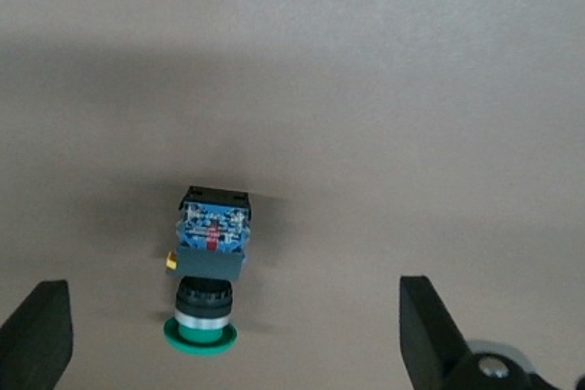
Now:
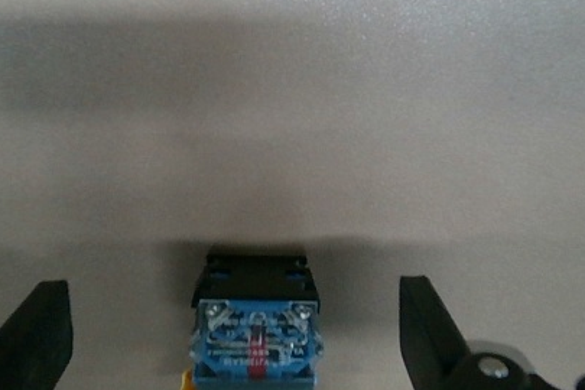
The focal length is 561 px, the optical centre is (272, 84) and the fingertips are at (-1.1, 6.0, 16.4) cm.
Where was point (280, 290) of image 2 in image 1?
[229, 202]
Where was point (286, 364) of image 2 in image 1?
[228, 243]
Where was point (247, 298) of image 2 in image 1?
[210, 203]
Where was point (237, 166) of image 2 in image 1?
[211, 135]
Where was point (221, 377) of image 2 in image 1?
[192, 247]
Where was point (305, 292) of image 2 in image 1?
[243, 204]
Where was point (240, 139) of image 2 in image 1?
[212, 118]
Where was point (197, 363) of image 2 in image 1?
[179, 237]
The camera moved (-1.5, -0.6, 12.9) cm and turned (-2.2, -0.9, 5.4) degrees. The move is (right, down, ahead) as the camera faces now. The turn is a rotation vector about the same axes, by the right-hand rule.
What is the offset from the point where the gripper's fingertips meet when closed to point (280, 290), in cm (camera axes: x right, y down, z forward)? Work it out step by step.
Match in image 1: (229, 202)
Lens distortion: small
With the camera's turn undone = (229, 202) rotated by (2.2, 0.9, -5.4) degrees = (248, 183)
Shift in y = 183 − 290 = -107 px
Pixels from centre = 183 − 84 = 99 px
Depth = (focal length × move down − pixels from centre × move ahead) / shift = (561 × (-0.6) − 99 × 12.9) / (-107) = (-336.6 − 1277.1) / (-107) = -1613.7 / (-107) = 15.1 cm
Right of the camera = (x − centre x) × depth / focal length = (280 − 272) × 15.1 / 561 = 0.2 cm
Down from the camera = (y − centre y) × depth / focal length = (290 − 84) × 15.1 / 561 = 5.5 cm
Offset = (right, down, depth) − fingertips = (0.2, 5.5, 15.1) − (-1.1, 6.0, 16.4) = (1.3, -0.5, -1.3) cm
Would closing now pinch that exact spot? yes
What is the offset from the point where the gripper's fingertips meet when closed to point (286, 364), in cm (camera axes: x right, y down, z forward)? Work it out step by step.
Match in image 1: (228, 243)
Lens distortion: small
With the camera's turn undone = (228, 243) rotated by (2.2, 0.9, -5.4) degrees = (251, 223)
Shift in y = 223 − 364 = -141 px
Pixels from centre = 223 − 84 = 139 px
Depth = (focal length × move down − pixels from centre × move ahead) / shift = (561 × (-0.6) − 139 × 12.9) / (-141) = (-336.6 − 1793.1) / (-141) = -2129.7 / (-141) = 15.1 cm
Right of the camera = (x − centre x) × depth / focal length = (286 − 272) × 15.1 / 561 = 0.4 cm
Down from the camera = (y − centre y) × depth / focal length = (364 − 84) × 15.1 / 561 = 7.5 cm
Offset = (right, down, depth) − fingertips = (0.4, 7.5, 15.1) − (-1.1, 6.0, 16.4) = (1.5, 1.5, -1.3) cm
Would closing now pinch that exact spot? maybe
